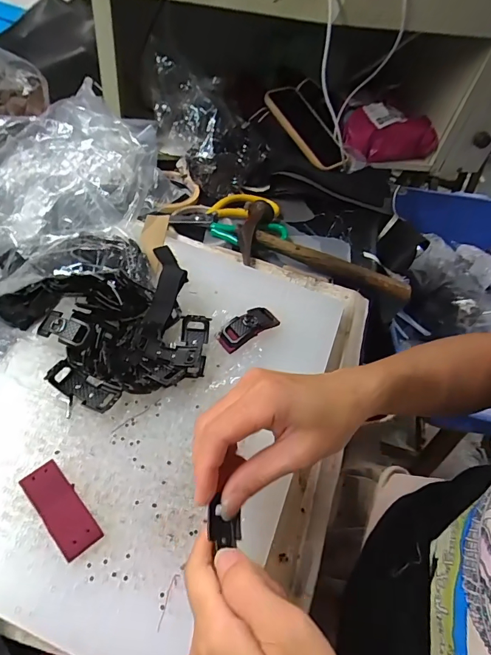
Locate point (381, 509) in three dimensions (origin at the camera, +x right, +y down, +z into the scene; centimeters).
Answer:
(13.8, 18.5, 41.7)

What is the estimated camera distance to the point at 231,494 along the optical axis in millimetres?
237

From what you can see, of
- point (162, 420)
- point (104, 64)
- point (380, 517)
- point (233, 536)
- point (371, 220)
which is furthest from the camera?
point (371, 220)

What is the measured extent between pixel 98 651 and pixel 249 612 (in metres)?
0.113

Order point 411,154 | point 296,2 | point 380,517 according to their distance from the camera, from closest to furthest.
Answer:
point 380,517, point 296,2, point 411,154

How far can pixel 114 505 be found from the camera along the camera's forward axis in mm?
289

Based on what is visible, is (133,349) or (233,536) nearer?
(233,536)

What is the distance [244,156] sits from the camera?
2.029 ft

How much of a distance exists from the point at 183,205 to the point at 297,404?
0.413m

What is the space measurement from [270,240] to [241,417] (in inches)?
13.03

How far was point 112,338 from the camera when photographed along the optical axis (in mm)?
364

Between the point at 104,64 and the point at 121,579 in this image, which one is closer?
the point at 121,579

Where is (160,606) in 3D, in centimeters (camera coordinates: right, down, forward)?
(-5.3, 17.3, 25.5)

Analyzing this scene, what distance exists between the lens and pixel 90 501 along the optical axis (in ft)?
0.943

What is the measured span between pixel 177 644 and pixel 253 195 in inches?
20.74

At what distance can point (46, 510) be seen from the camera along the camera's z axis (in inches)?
10.73

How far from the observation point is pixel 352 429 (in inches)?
10.30

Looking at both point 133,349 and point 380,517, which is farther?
point 380,517

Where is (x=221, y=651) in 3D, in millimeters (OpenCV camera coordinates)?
(-11, 146, 184)

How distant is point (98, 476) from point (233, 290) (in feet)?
0.727

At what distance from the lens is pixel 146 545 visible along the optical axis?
0.276 metres

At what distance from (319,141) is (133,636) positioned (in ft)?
2.343

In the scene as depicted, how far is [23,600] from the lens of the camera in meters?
0.247
